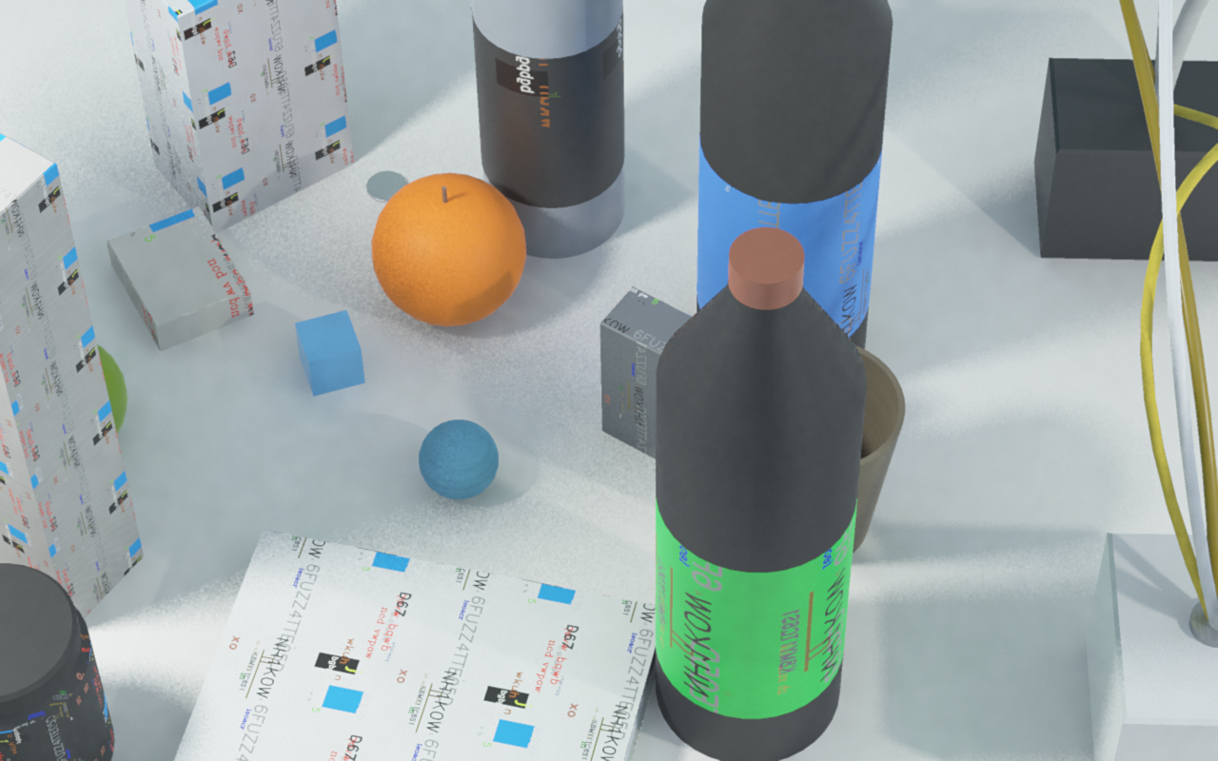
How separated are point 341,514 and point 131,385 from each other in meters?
0.140

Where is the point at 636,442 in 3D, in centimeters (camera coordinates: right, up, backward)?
(1.4, -3.1, -154.3)

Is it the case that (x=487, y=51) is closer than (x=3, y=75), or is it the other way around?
(x=487, y=51)

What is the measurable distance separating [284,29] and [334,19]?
0.031 metres

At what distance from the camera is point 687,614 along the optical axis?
1355 mm

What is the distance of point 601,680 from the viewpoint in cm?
143.1

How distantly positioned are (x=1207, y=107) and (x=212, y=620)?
1.869 feet

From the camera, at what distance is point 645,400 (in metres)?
1.511

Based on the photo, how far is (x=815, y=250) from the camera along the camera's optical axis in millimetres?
1471

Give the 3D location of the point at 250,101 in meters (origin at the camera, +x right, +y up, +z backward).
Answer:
(-0.186, 0.145, -1.589)

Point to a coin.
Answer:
[384,185]

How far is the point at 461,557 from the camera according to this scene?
4.944 ft

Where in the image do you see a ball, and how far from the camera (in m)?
(459, 459), 1.500 m

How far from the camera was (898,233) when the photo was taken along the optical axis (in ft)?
5.372

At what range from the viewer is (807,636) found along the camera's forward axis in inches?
53.51

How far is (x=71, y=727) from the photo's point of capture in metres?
1.373

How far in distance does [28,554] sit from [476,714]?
226mm

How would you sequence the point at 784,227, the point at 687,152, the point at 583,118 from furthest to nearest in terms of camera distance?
1. the point at 687,152
2. the point at 583,118
3. the point at 784,227
